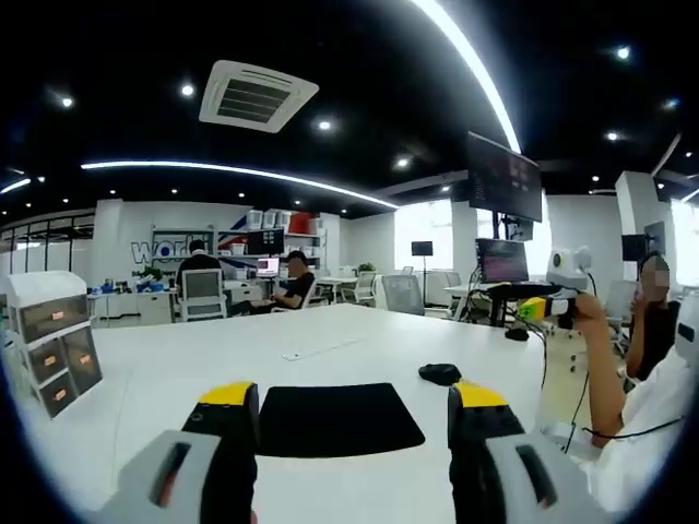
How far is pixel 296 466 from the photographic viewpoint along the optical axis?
21.1 centimetres

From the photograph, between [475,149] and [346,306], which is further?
[346,306]

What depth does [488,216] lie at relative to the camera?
4257 mm

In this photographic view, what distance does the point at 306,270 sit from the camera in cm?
237.6

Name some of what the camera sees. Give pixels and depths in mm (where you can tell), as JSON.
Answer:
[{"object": "white desk", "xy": [163, 377]}, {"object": "black mouse", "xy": [439, 373], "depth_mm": 433}]

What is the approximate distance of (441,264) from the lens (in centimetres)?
504.7

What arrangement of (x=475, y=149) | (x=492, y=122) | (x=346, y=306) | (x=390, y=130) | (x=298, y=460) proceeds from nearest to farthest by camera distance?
(x=298, y=460), (x=475, y=149), (x=346, y=306), (x=492, y=122), (x=390, y=130)

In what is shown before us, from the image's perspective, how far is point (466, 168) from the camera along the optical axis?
3.486 meters

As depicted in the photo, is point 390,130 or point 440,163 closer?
point 390,130

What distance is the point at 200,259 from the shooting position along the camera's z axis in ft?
6.539

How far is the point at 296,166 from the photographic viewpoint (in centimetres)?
365.9

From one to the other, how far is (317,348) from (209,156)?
3744 mm

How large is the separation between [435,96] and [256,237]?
2849mm

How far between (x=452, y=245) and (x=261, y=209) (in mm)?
4672

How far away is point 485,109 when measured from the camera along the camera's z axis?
5.717 ft

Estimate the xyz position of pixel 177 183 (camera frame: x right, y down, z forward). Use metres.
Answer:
(-3.594, -1.897, 3.387)

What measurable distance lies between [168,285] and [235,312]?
3.436ft

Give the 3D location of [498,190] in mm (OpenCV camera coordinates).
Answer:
(636, -377, 808)
